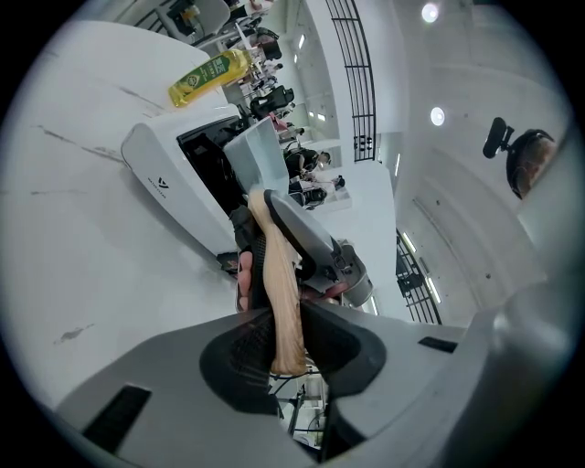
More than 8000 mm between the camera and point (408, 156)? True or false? false
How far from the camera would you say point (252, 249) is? 11.3 cm
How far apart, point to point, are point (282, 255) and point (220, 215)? 11.7 cm
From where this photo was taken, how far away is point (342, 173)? 366.2 cm
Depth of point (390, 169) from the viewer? 446.1 cm
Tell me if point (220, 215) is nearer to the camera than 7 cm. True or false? false
